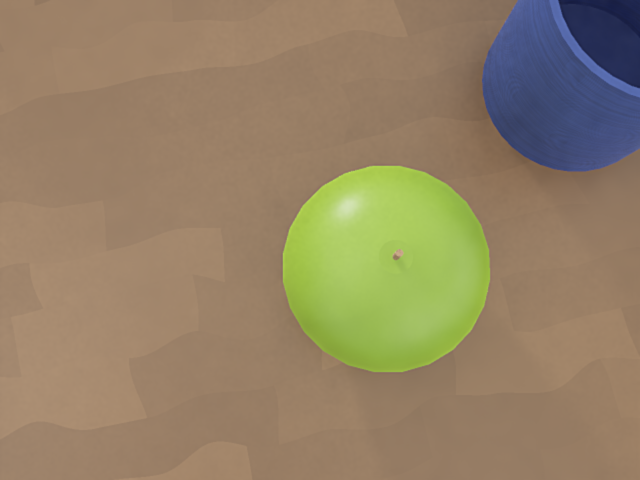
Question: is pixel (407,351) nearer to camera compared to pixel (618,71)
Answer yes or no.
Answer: Yes

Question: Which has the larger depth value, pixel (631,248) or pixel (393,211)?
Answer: Pixel (631,248)

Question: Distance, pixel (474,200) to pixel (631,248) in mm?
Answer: 75 mm

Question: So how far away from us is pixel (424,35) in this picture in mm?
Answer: 315 mm

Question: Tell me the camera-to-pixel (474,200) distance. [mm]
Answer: 303 mm

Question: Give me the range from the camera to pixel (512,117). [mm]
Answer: 286 mm

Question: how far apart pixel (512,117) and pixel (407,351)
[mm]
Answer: 121 mm

